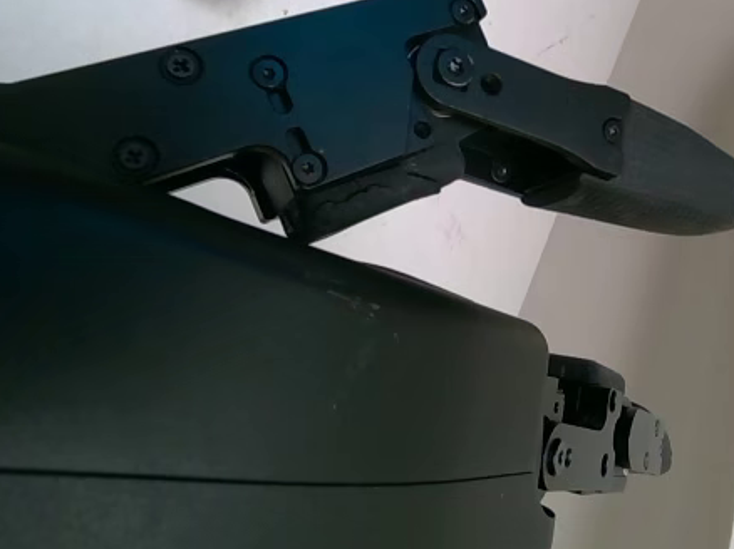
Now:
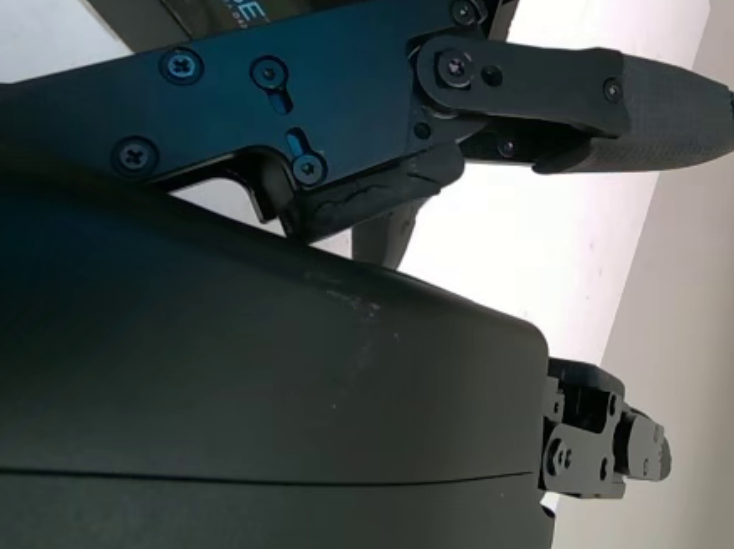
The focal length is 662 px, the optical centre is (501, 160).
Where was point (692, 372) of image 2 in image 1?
[614, 317]
